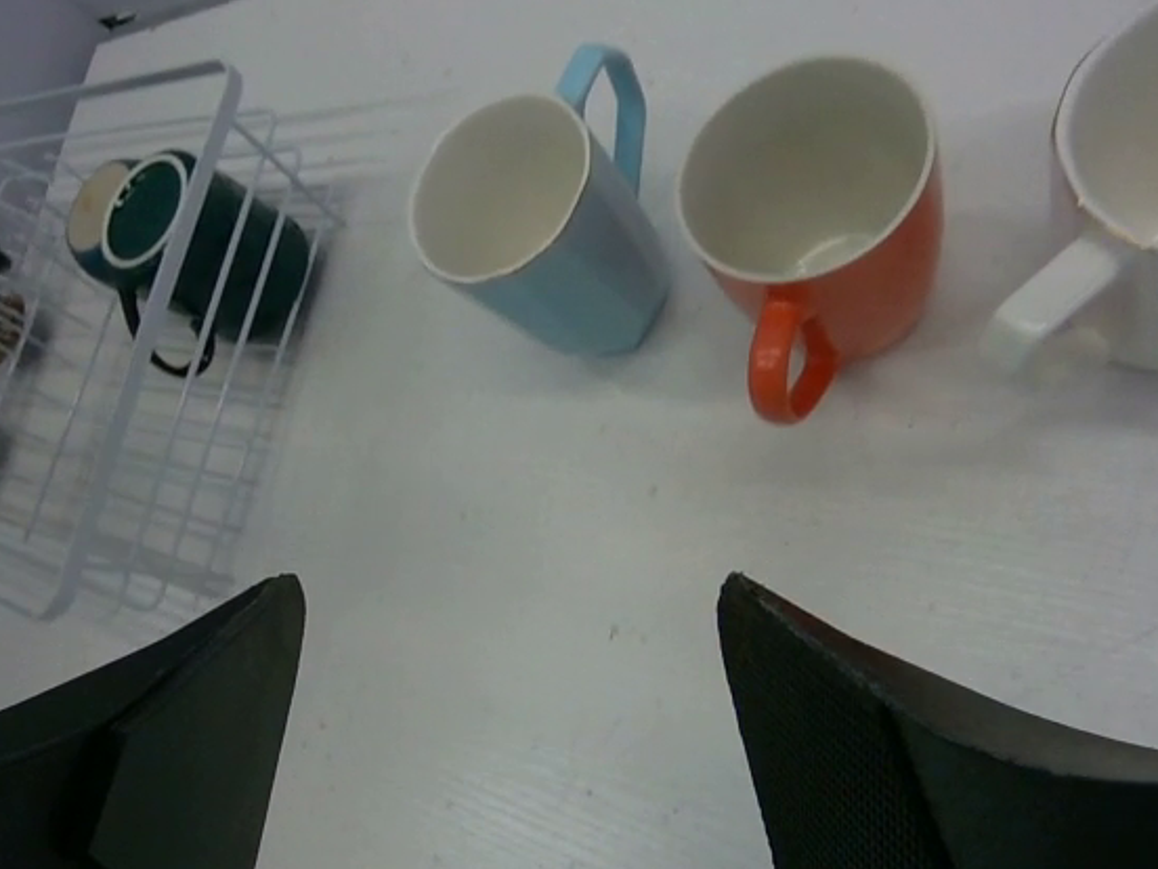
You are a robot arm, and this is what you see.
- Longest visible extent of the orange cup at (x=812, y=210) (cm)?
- 10.6cm.
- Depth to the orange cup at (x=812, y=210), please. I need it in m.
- 0.328m.
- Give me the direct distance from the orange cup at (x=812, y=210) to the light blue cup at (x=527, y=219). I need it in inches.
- 4.6in.
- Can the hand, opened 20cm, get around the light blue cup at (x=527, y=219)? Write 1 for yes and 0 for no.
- 1
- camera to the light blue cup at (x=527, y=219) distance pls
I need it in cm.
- 35.9cm.
